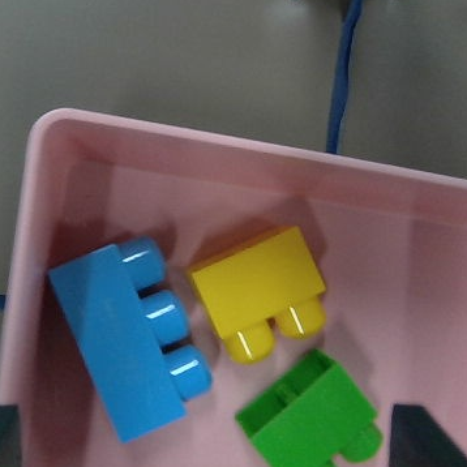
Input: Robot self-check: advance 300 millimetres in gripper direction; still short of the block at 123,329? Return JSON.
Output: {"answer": false}
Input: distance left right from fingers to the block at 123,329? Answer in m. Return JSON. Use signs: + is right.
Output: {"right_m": -0.034}
